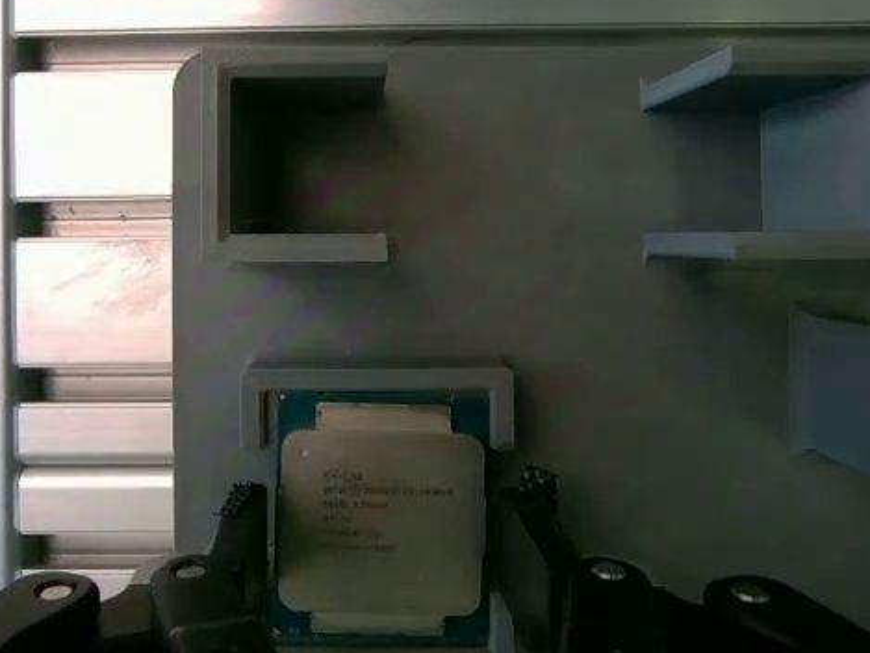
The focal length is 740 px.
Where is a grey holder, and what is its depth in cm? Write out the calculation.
Location: (833, 121)
Endpoints: (778, 58), (778, 258)
Apparent size = 258 - 58 = 200 px
Real size: about 3.6 cm
Depth = focal length * real size / apparent size = 740 * 3.6 / 200 = 13.3 cm
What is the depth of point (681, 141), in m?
0.167
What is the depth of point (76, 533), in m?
0.176
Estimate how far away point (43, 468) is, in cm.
17.7
